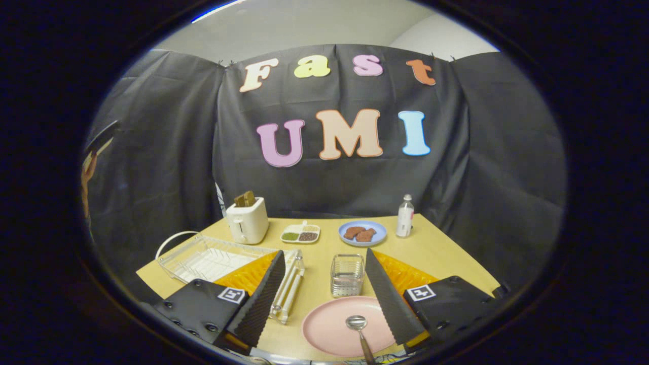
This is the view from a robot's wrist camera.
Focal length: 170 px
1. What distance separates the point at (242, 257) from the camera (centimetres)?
The point at (242, 257) sits about 48.0 cm away.
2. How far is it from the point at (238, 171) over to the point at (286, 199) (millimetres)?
Just about 388 mm.
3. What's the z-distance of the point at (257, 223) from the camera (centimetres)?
62.2 cm, roughly.
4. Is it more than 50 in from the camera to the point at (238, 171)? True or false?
false
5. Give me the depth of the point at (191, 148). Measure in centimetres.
Roughly 77.7 cm from the viewpoint.
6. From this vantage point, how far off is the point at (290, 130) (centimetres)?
I'd say 86.5 cm.
